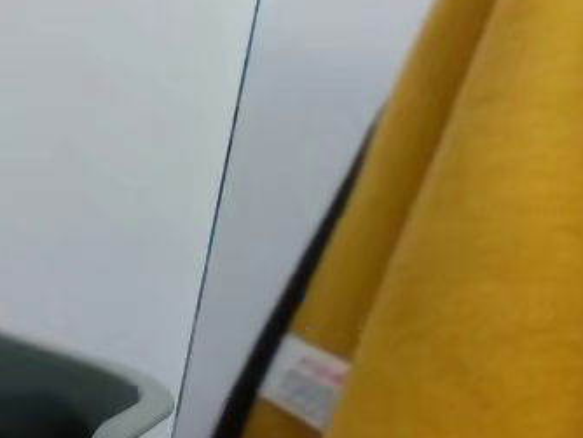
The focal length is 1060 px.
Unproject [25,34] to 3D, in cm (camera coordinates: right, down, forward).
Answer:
(-15.5, -10.8, 60.8)

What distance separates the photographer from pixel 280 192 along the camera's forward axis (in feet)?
2.848

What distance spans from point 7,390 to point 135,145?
41.8cm

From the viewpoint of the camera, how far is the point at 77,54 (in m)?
0.658

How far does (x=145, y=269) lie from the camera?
31.46 inches

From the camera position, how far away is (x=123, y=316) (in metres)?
0.786

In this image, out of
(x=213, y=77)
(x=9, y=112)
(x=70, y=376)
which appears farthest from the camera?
(x=213, y=77)

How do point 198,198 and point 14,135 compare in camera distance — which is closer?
point 14,135

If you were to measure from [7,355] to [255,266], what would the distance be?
535mm

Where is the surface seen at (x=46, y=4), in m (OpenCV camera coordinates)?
(-0.145, -0.128, 0.619)

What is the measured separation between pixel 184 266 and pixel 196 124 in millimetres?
117

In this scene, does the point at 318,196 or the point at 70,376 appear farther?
the point at 318,196

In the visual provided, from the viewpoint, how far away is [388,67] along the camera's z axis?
0.850 meters

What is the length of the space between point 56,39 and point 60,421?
0.391m

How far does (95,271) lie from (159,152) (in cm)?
10.3

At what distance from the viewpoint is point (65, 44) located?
64.4 centimetres

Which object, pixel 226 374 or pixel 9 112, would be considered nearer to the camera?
pixel 9 112

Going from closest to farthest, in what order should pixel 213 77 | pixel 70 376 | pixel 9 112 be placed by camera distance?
pixel 70 376, pixel 9 112, pixel 213 77

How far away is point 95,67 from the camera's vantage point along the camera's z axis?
2.229ft

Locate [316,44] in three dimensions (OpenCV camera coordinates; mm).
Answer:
(20, -140, 852)

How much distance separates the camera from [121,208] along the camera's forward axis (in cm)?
74.8

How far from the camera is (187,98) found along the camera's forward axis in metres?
0.793
